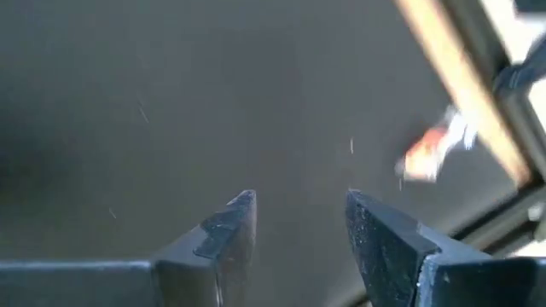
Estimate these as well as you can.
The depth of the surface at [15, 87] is 8.0 inches.
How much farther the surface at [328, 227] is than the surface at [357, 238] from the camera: 7.9 inches.
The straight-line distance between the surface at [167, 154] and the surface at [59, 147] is 3.4 inches.
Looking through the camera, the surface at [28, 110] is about 8.3 inches away.
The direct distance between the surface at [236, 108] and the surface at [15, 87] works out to 6.4 inches.
